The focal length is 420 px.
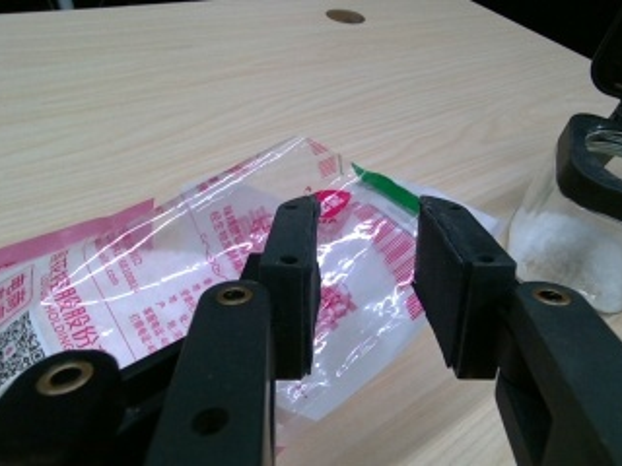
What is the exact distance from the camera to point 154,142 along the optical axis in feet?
0.999

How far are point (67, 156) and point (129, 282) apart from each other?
15.6 cm

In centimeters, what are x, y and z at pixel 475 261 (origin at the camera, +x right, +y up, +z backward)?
(3.1, -0.5, -7.7)

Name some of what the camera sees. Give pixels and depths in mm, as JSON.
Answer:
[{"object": "jar", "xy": [609, 233], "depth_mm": 197}, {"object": "bag", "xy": [170, 282], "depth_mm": 179}]

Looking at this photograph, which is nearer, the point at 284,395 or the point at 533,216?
the point at 284,395

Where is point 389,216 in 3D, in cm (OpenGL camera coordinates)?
(3.7, 0.8, -19.4)

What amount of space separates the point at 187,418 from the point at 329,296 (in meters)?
0.127

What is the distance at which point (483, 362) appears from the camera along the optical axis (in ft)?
0.271

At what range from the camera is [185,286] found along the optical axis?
0.181 m

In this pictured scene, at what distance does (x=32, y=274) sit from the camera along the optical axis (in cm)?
17.7

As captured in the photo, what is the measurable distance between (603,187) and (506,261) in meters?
0.145

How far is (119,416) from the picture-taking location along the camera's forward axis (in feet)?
0.204

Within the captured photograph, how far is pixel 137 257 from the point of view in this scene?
17.9cm

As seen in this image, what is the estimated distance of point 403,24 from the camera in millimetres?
529

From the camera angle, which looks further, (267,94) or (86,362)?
(267,94)

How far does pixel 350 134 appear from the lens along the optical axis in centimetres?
33.8

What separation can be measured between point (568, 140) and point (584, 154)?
0.013 meters

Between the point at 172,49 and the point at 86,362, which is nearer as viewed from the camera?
the point at 86,362
